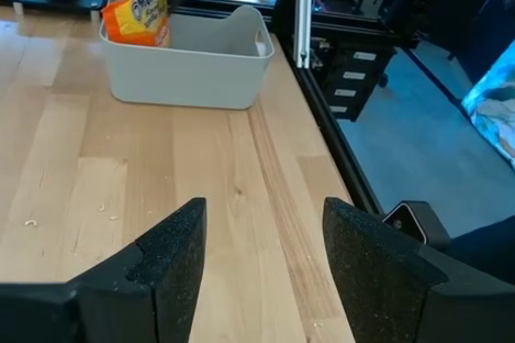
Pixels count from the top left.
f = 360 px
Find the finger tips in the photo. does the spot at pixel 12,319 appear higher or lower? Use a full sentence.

In the photo, the spot at pixel 12,319 appears lower than the finger tips.

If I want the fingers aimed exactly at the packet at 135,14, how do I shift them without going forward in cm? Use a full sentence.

Relative to where the gripper currently aims, the packet at 135,14 lies 11.2 cm to the left and 6.1 cm up.

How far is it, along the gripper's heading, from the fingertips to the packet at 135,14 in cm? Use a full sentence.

The packet at 135,14 lies ahead of the gripper tips, along the gripper axis, by 30.4 cm.

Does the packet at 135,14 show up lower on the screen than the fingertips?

No.

